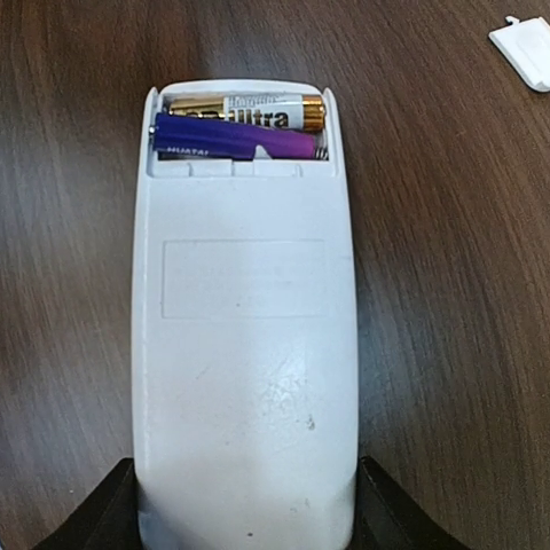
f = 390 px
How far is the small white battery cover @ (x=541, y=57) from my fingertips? 20.0 cm.
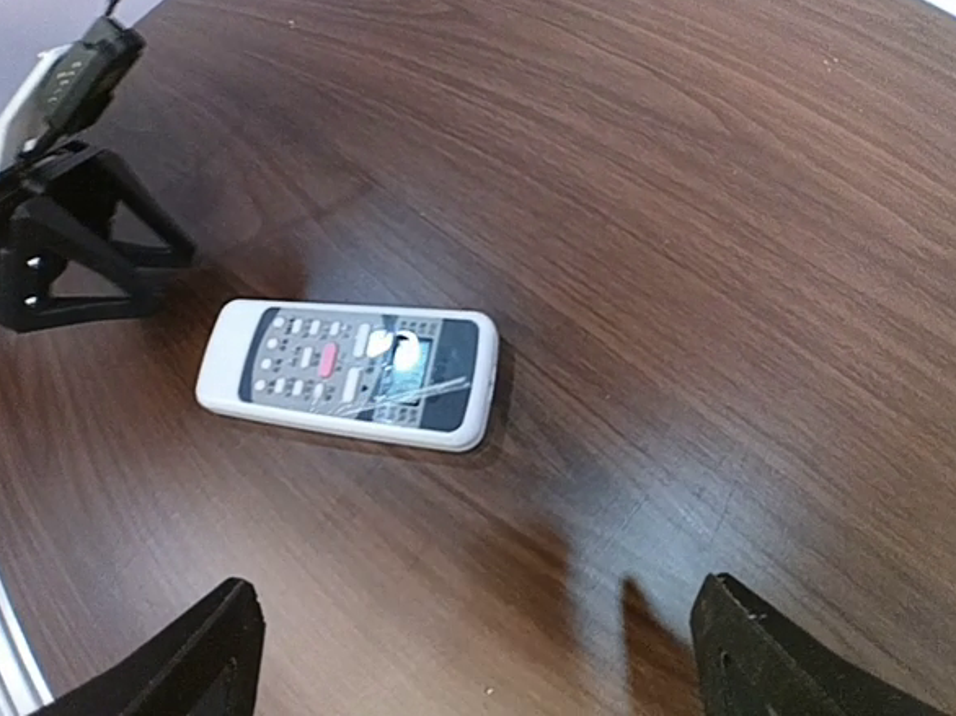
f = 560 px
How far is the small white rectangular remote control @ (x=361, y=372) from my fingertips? 13.2 cm.
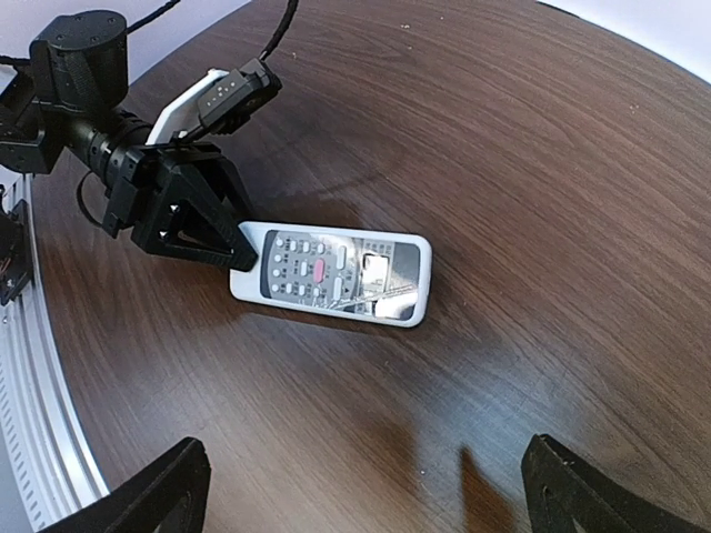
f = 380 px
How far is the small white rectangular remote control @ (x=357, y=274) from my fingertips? 14.3 cm.
